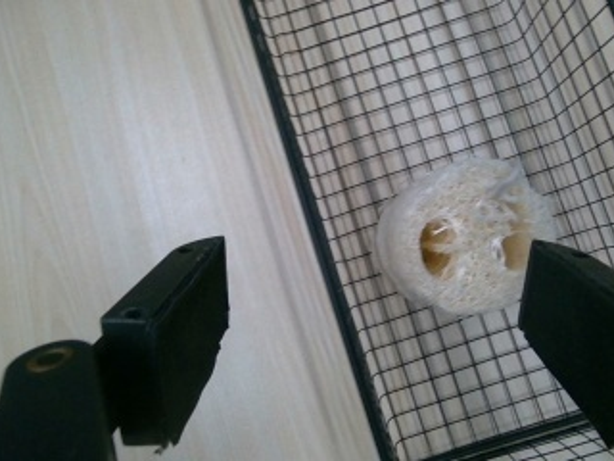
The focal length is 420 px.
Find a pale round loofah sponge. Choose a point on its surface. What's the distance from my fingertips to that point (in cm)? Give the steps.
Where the fingertips would meet: pixel (366, 254), depth ~ 11.2 cm
Pale round loofah sponge: pixel (461, 223), depth ~ 16.1 cm
Ahead = object depth - fingertip depth = 16.1 - 11.2 = 4.9 cm
Right of the fingertips ~ 4.1 cm
Down from the fingertips ~ -0.9 cm
Straight-line distance = sqrt(ahead**2 + right**2 + down**2) = sqrt(4.9**2 + 4.1**2 + (-0.9)**2) = 6.5 cm
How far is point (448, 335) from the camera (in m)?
0.236
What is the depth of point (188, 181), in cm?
25.3
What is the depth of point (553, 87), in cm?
24.4
